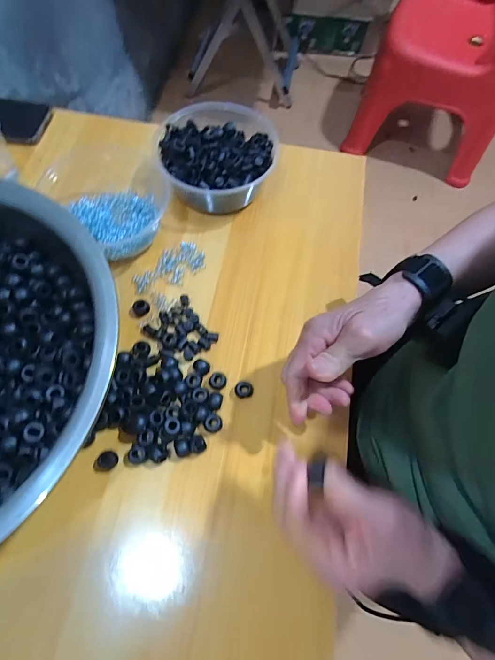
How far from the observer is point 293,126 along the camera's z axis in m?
1.339

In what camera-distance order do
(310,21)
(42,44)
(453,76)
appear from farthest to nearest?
(310,21)
(453,76)
(42,44)

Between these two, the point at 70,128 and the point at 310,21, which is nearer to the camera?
the point at 70,128

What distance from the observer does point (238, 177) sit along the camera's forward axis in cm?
41.6

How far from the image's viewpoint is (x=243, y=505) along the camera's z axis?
1.102 ft

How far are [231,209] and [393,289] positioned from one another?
23.6 centimetres

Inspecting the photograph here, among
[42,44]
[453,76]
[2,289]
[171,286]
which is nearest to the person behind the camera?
[2,289]

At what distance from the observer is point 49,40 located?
2.414ft

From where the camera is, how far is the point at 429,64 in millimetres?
894

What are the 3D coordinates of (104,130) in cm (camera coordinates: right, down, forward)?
(-19.8, -27.8, 51.4)

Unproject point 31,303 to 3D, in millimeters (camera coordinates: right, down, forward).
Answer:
(-204, -25, 349)

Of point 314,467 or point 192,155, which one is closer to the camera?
point 314,467

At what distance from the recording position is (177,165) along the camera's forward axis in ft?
1.373

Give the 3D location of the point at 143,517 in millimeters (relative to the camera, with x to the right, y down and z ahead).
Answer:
(-93, 168, 331)

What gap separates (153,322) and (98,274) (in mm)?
98

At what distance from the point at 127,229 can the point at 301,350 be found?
24.4 cm

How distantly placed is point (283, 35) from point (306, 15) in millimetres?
95

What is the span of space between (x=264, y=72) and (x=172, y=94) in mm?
326

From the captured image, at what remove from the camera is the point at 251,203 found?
17.86 inches

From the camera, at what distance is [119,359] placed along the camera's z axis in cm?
36.3

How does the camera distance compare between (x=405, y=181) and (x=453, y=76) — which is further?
(x=405, y=181)

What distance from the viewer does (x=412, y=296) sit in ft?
0.954

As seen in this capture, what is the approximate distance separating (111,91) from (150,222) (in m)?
0.797
